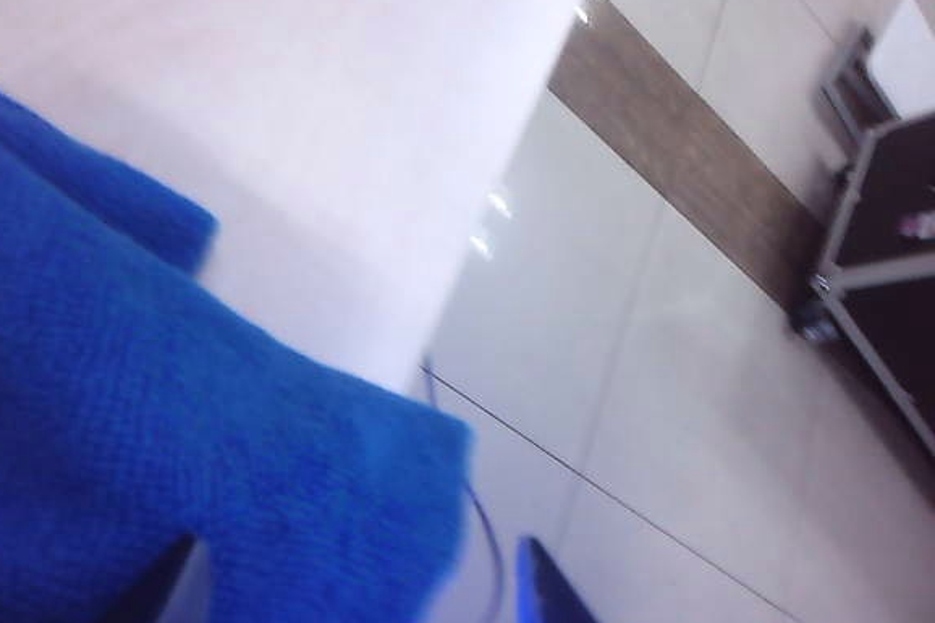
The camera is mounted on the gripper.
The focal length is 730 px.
(1) Tell me whether the rag at (96, 413) sits left of the fingers. Yes or no?
Solution: yes
(2) How far is the rag at (96, 413) beyond where the jaws currently end, along the gripper axis? [inches]
Solution: 0.8 inches
